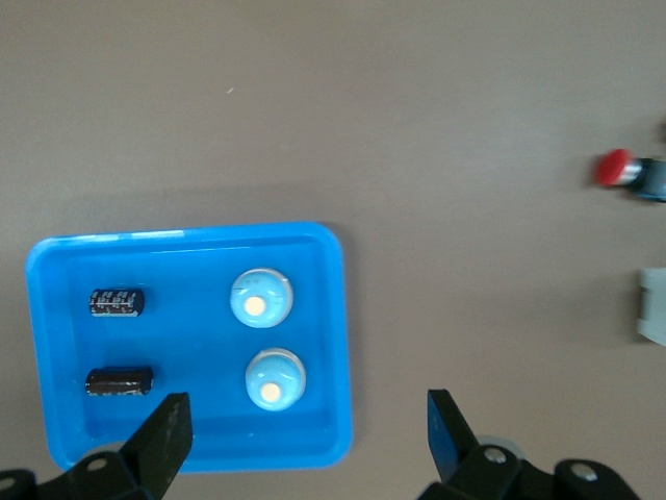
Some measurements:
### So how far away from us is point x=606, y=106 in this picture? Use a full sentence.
The image puts point x=606, y=106 at a depth of 41.3cm.

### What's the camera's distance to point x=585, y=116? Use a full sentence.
Judging by eye, point x=585, y=116 is 41.5cm from the camera.

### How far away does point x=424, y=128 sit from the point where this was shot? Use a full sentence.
Along the camera's viewing axis, point x=424, y=128 is 42.1cm out.

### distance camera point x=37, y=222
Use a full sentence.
The distance between the lens and point x=37, y=222 is 44.2cm.

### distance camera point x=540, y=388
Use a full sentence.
The camera sees point x=540, y=388 at a depth of 44.4cm.

